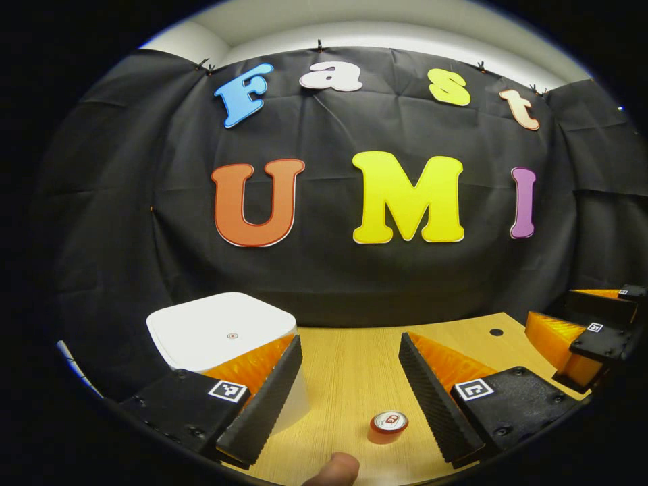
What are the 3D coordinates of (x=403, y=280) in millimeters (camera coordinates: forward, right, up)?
(577, 225, -122)

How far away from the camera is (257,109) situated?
1.891 ft

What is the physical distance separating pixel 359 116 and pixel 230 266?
24.99 inches

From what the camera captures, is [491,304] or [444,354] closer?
[444,354]

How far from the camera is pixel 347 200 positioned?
56.0 cm

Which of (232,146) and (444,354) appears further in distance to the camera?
(232,146)

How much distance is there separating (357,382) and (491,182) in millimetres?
768

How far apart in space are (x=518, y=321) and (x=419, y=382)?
876mm

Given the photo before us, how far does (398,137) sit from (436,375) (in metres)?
0.645

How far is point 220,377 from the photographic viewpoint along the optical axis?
0.260ft

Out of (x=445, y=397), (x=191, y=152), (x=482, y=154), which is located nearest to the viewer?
(x=445, y=397)

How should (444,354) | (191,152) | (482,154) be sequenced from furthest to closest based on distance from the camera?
1. (191,152)
2. (482,154)
3. (444,354)

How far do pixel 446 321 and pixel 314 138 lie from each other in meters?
0.800

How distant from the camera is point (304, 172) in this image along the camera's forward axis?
56.8 centimetres

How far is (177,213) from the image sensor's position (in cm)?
59.4

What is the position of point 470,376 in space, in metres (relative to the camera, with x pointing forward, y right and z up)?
(0.066, 0.067, -0.074)

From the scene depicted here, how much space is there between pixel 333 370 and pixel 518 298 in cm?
72.3

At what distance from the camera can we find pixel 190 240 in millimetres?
598

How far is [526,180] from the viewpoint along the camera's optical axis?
0.465 meters

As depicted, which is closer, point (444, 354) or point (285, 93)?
point (444, 354)

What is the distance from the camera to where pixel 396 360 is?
46.7 centimetres

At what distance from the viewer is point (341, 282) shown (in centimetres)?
59.2

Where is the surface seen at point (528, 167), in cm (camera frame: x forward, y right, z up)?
(44.8, 68.7, 31.4)
